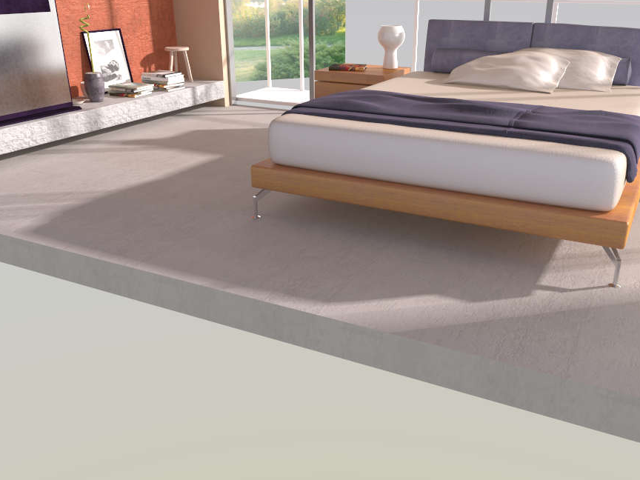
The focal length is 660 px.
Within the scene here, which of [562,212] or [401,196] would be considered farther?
[401,196]

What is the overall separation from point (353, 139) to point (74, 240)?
156 cm

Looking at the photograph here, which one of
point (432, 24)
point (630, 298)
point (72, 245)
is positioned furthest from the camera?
point (432, 24)

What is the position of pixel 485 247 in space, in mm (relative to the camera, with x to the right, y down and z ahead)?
(849, 40, 3349)

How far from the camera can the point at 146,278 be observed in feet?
10.3

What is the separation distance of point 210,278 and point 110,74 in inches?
152

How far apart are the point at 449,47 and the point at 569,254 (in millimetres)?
2587

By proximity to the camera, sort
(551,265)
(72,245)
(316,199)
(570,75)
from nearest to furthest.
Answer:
(551,265) → (72,245) → (316,199) → (570,75)

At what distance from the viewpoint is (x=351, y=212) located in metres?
3.86

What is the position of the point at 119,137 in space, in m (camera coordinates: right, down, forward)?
(-1.72, -0.88, 5.69)

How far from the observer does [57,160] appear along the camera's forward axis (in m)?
4.99

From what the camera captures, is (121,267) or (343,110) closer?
(121,267)

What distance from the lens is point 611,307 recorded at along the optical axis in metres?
2.73

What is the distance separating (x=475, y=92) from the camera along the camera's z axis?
172 inches

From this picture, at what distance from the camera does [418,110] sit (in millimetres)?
3653

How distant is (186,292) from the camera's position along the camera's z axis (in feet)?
9.95

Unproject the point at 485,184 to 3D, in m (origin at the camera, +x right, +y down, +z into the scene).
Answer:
(0.78, -0.26, 3.09)

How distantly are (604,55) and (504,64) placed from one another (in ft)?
2.35

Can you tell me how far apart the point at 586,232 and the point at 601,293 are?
275mm

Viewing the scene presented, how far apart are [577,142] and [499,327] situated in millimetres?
1024

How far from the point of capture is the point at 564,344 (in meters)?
2.46

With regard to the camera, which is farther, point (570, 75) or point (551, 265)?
point (570, 75)

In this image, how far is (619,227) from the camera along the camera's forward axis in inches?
111
